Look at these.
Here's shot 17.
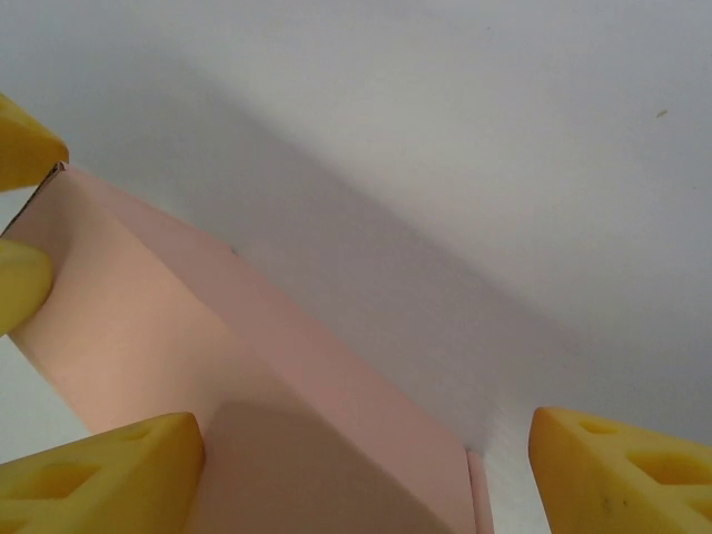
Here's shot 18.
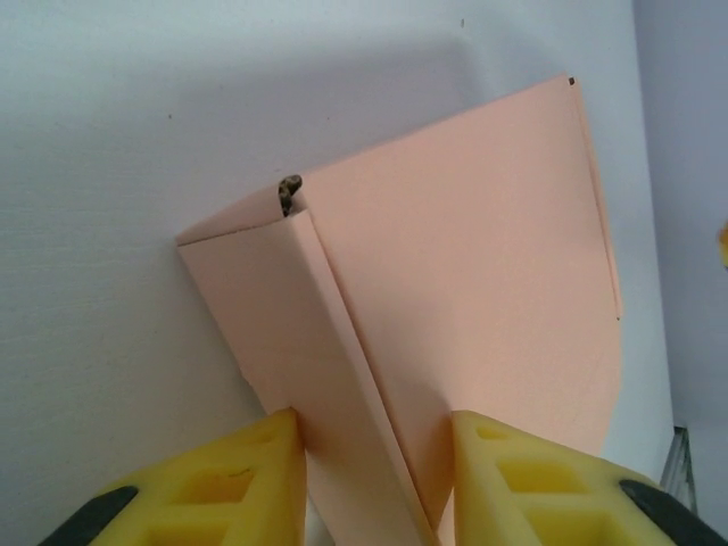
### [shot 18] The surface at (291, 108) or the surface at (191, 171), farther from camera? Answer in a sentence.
I'd go with the surface at (291, 108).

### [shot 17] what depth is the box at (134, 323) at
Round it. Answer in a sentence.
I'd say 4 inches.

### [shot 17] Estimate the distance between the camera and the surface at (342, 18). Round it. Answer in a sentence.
The camera is 9 inches from the surface at (342, 18).

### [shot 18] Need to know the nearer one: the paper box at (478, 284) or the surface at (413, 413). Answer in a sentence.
The surface at (413, 413) is closest.

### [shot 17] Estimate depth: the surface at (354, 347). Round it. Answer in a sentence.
Its depth is about 8 inches.

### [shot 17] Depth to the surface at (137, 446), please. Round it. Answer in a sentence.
It's 3 inches away.

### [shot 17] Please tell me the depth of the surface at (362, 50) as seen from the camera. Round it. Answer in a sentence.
It's 9 inches away.

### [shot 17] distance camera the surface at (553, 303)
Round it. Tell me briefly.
Maybe 7 inches.

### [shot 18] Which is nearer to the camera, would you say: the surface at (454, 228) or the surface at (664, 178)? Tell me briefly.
Looks like the surface at (454, 228).

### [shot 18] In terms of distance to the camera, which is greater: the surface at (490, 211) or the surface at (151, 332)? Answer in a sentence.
The surface at (490, 211) is further.

